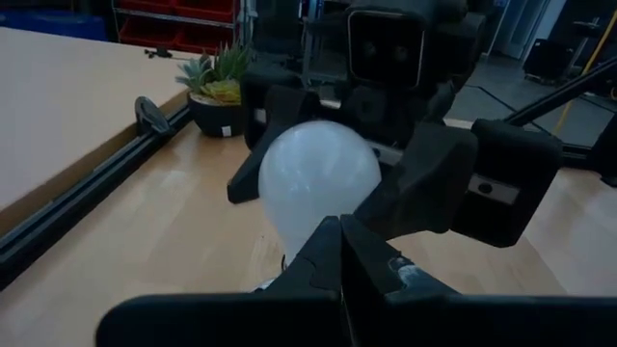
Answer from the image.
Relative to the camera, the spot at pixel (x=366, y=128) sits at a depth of 19.6 cm.
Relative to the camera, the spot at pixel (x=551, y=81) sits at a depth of 425.1 cm.
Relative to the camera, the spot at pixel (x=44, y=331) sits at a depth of 20.5 cm.
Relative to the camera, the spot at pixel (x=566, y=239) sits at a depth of 36.6 cm.
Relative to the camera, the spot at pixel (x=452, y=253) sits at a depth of 32.1 cm.
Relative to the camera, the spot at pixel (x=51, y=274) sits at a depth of 24.2 cm.
